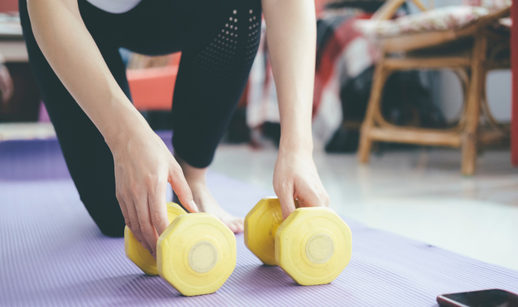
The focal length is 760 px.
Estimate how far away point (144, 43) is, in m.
1.313
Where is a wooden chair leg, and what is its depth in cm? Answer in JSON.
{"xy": [474, 106], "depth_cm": 212.2}
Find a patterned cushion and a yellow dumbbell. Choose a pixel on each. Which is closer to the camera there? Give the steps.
Patterned cushion: pixel (425, 21), depth ≈ 215.9 cm
Yellow dumbbell: pixel (188, 252), depth ≈ 93.2 cm
Compare the depths: 93.2 < 215.9
Closer: yellow dumbbell
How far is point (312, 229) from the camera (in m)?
0.967
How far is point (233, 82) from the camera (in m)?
1.328
